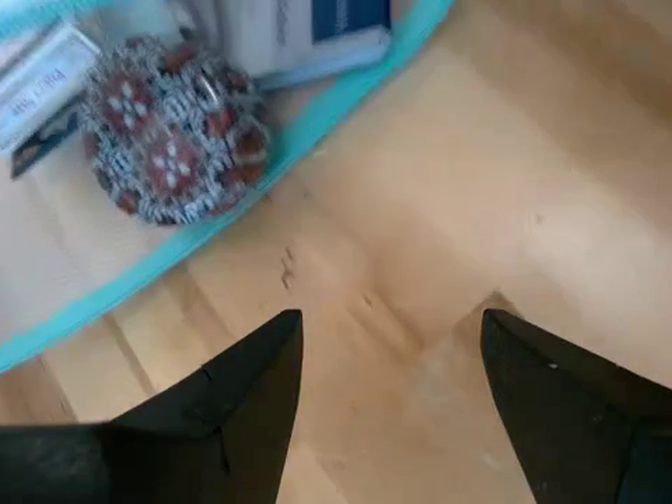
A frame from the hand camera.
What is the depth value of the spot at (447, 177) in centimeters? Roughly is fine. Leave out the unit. 16
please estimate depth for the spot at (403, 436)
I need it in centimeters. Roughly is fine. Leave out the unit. 15
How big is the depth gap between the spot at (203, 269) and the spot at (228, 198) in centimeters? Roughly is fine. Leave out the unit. 3
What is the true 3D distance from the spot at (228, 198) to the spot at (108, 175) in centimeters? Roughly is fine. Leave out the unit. 4
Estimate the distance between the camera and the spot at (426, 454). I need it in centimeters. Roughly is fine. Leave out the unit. 15
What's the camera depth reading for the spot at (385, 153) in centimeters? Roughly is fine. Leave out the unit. 17
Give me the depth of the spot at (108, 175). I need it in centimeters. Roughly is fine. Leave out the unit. 16
